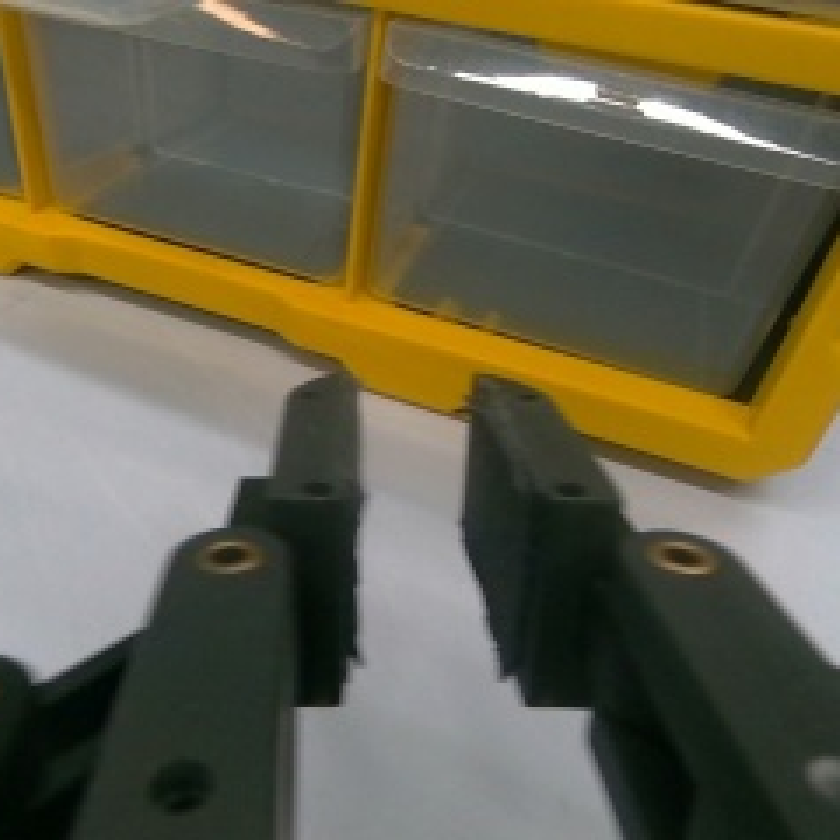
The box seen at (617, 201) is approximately 7.6 cm in width.
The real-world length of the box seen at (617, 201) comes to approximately 11.1 cm.
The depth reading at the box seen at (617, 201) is 19.3 cm.
